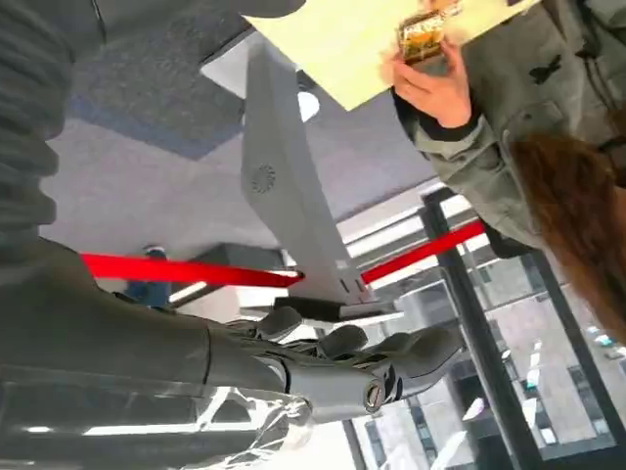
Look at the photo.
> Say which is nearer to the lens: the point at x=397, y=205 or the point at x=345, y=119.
the point at x=345, y=119
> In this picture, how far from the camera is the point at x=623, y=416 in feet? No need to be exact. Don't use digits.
eight feet
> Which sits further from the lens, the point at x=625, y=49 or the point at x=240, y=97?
the point at x=240, y=97
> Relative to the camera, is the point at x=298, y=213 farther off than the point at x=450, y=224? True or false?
false
